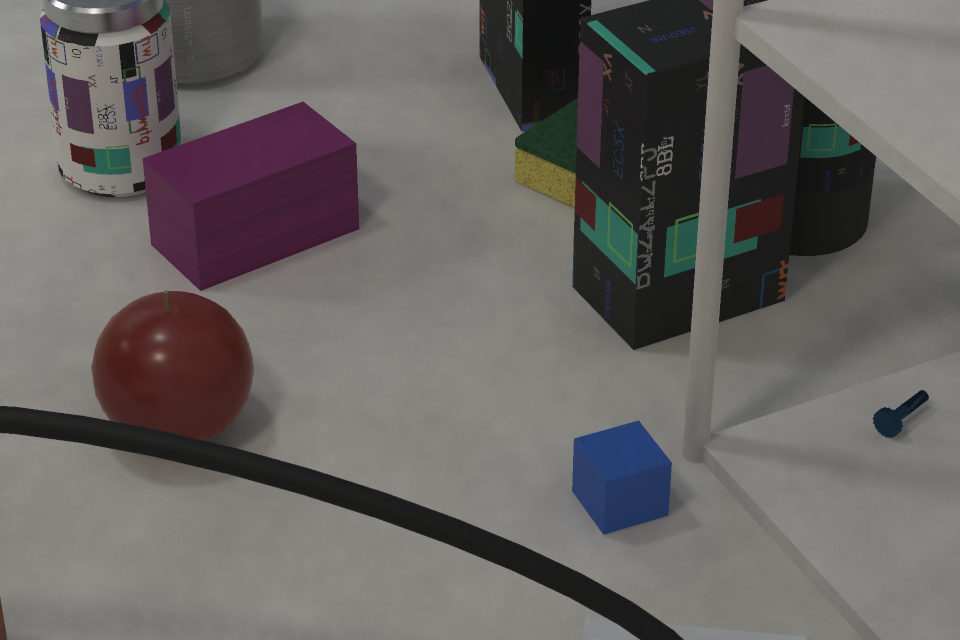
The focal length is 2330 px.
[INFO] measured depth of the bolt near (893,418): 109.8 cm
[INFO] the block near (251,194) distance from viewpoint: 120.7 cm
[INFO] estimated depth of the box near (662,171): 112.0 cm
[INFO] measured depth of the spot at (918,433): 110.9 cm
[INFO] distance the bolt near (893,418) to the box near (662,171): 16.1 cm
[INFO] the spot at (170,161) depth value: 121.8 cm
